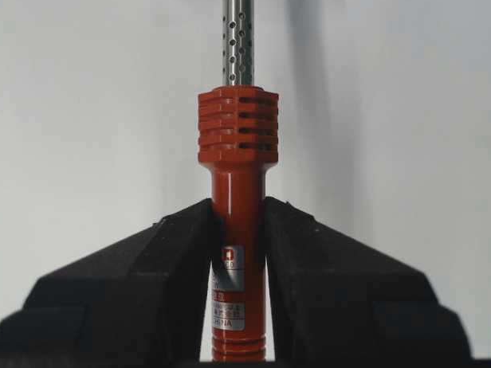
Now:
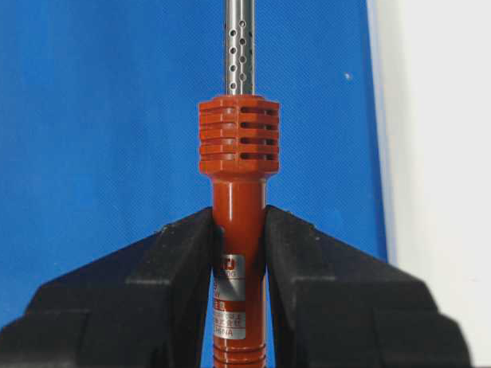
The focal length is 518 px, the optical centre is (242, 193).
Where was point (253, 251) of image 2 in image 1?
moved
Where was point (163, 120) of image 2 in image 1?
out of view
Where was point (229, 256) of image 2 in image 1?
moved
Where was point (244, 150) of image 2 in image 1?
moved
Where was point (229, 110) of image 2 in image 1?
moved
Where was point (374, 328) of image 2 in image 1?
on the gripper
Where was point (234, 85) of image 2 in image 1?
moved
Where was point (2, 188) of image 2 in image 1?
out of view
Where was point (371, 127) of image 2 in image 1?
out of view
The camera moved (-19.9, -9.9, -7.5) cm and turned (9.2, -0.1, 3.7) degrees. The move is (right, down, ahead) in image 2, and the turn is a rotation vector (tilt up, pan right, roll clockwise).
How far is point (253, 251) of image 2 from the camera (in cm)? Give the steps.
In image 1: it moved, so can't triangulate
Depth ≈ 15.2 cm
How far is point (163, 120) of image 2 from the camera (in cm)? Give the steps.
In image 1: out of view, so can't triangulate
Depth ≈ 26.9 cm
